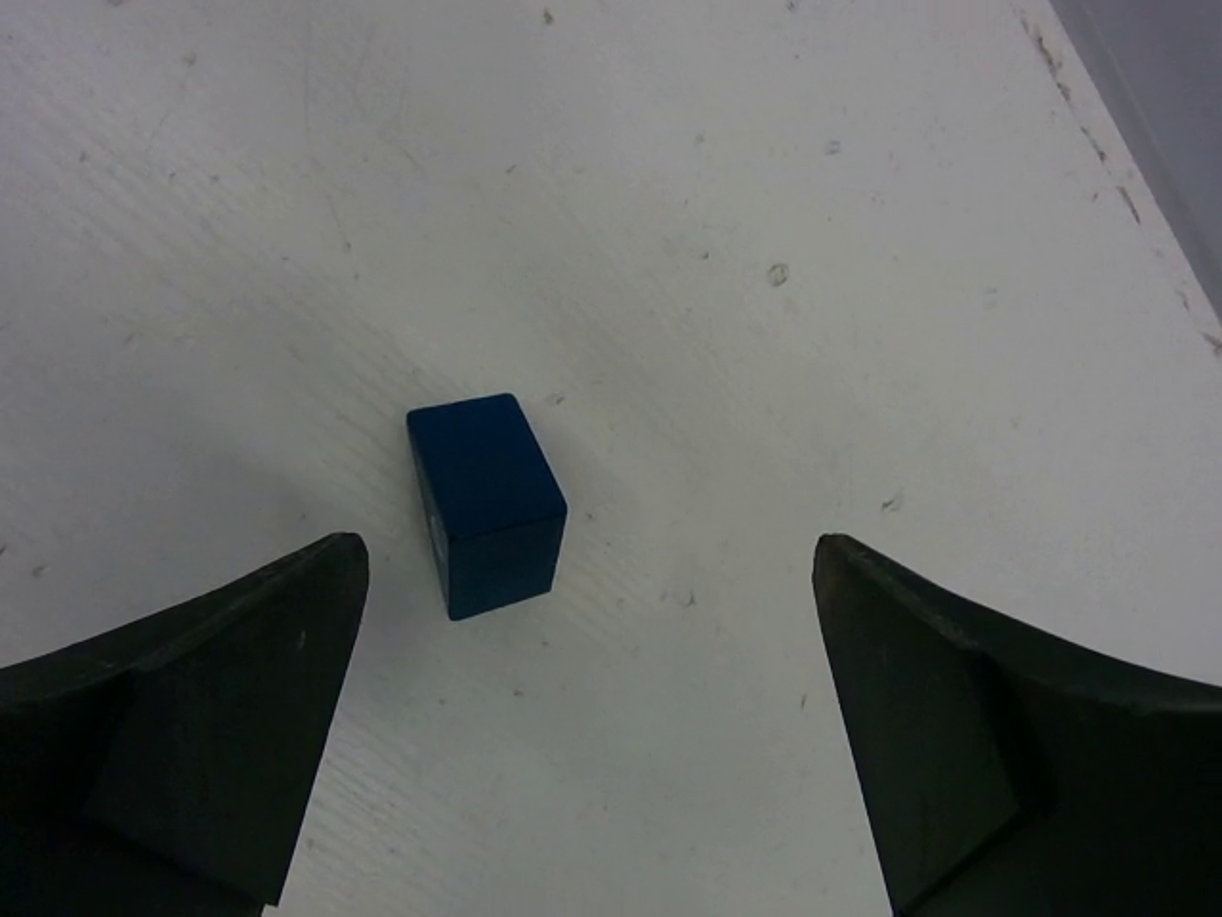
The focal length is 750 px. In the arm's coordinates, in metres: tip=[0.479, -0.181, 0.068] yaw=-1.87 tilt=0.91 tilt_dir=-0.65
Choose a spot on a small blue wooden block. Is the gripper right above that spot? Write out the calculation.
Small blue wooden block: pixel (487, 501)
Going straight down, the gripper lands at: (521, 561)
Gap right in the picture ≈ -0.009 m
Gap up in the picture ≈ 0.016 m
Picture right, in the arm's axes = (cos(yaw), sin(yaw)) = (cos(-1.87), sin(-1.87)) = (-0.295, -0.956)
Picture up, in the arm's axes = (-sin(yaw), cos(yaw)) = (0.956, -0.295)
Move = gap right * picture right + gap up * picture up = -0.009 * (-0.295, -0.956) + 0.016 * (0.956, -0.295) = (0.018, 0.004) m
New position = tip + move = (0.479, -0.181) + (0.018, 0.004) = (0.497, -0.177) m
Distance to move = sqrt(0.018^2 + 0.004^2) = 0.018 m
Lined up (within 0.02 m)? 0.018 < 0.02, so yes
